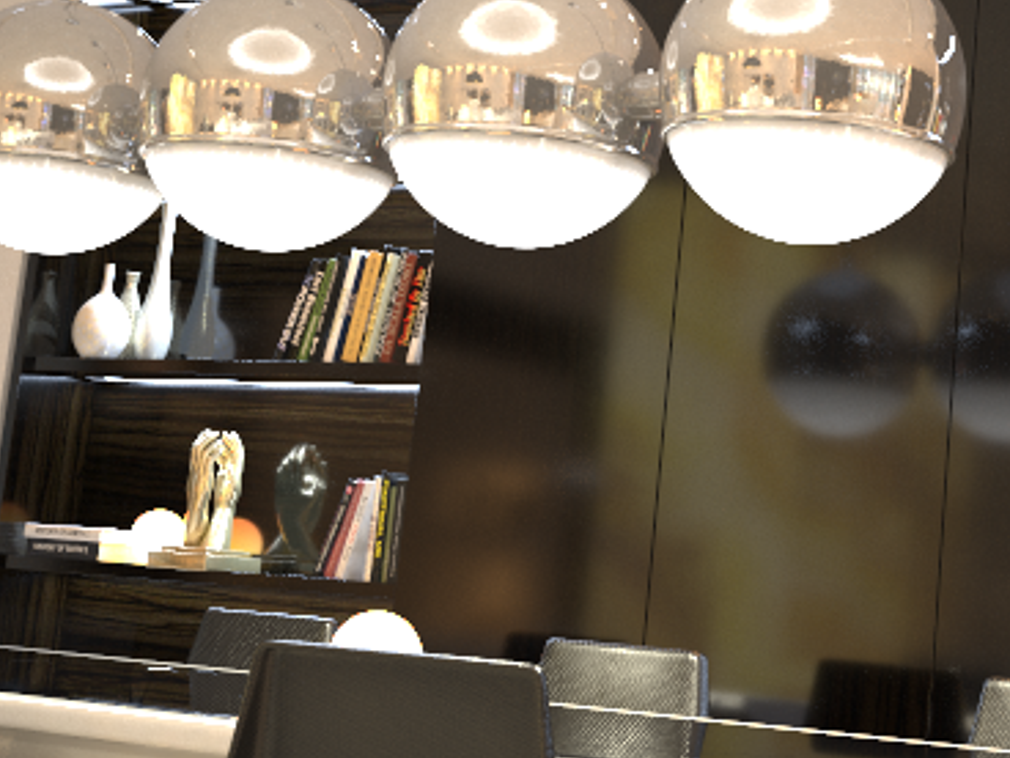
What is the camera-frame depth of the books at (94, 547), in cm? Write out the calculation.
Edges: (21, 539), (152, 550)
Physical size across the view ≈ 30.6 cm
Size in pixels = sqrt((152 - 21)^2 + (550 - 539)^2) = 131 px
Focal length ≈ 2430 px
Distance from the camera = focal length * physical size / size in pixels = 2430 * 30.6 / 131 = 567.6 cm
